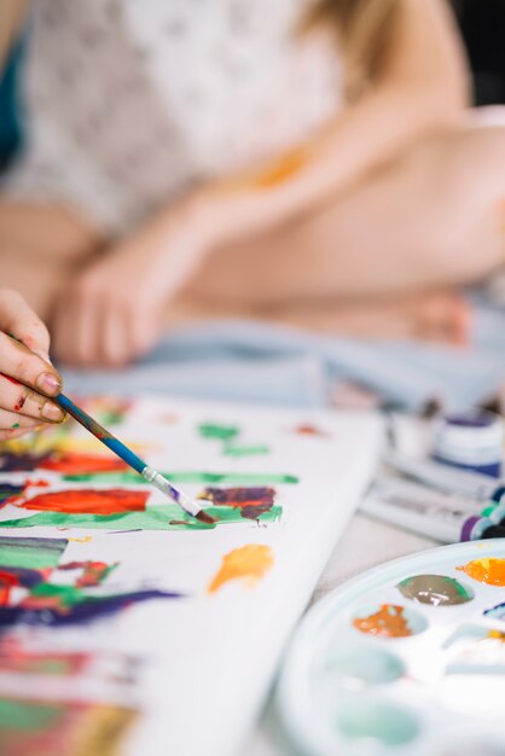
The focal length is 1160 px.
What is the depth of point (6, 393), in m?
0.466
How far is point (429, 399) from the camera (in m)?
0.708
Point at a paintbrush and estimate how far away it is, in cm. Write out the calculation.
Pixel: (133, 460)
Endpoints: (52, 396), (213, 523)
Apparent size = √((213 - 52)² + (523 - 396)²) = 205 px
Physical size ≈ 8.5 cm
Depth = focal length × physical size / apparent size = 1160 × 8.5 / 205 = 48.1 cm
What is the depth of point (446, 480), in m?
0.577
